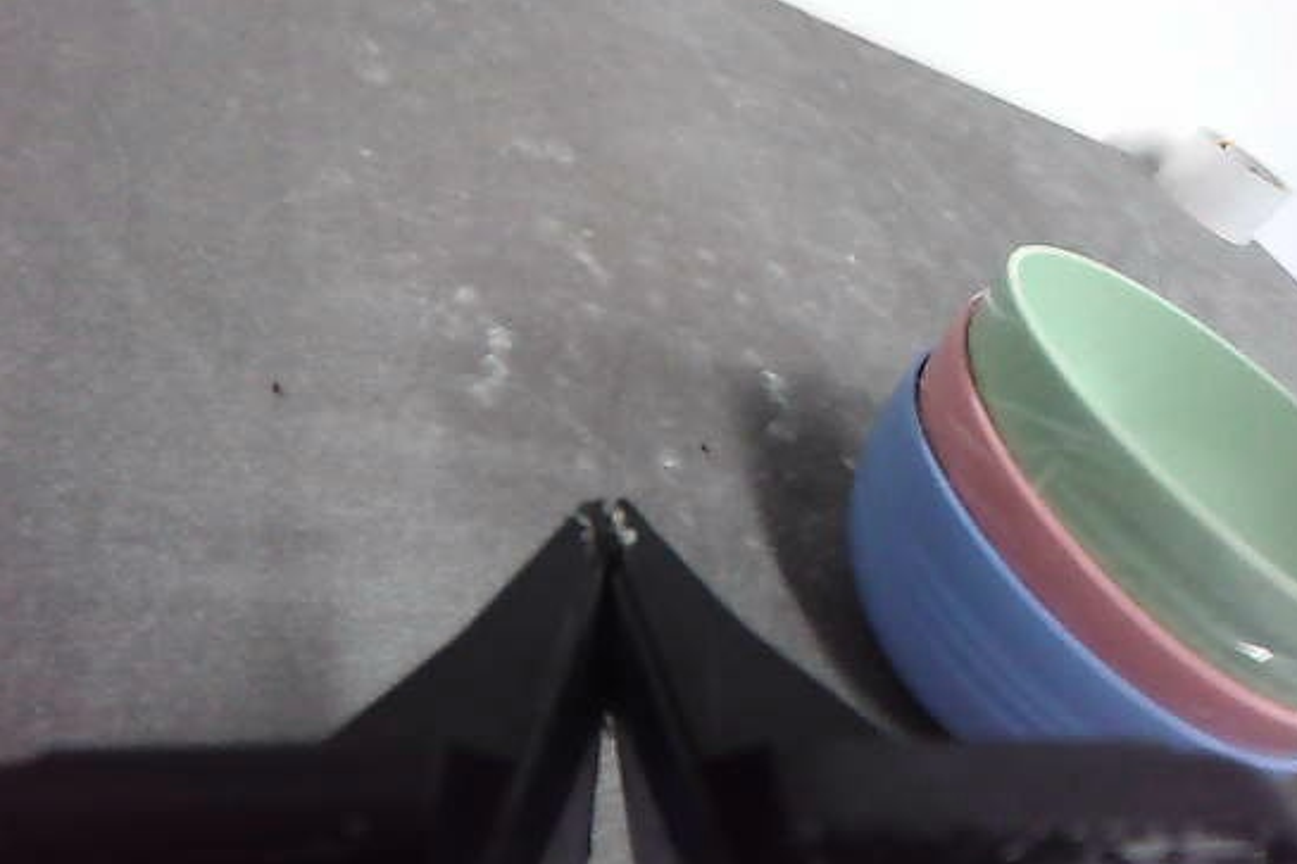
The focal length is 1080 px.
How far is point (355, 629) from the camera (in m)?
0.25
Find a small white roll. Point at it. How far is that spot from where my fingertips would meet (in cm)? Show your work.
Where the fingertips would meet: pixel (605, 536), depth ≈ 13.3 cm
Small white roll: pixel (1229, 179), depth ≈ 103.8 cm
Forward = object depth - fingertip depth = 103.8 - 13.3 = 90.5 cm
Right of the fingertips ≈ 59.5 cm
Down from the fingertips ≈ -15.9 cm
Straight-line distance = sqrt(forward^2 + right^2 + down^2) = sqrt(90.5^2 + 59.5^2 + (-15.9)^2) = 109.5 cm
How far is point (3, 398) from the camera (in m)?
0.25
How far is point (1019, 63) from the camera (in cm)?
100.3
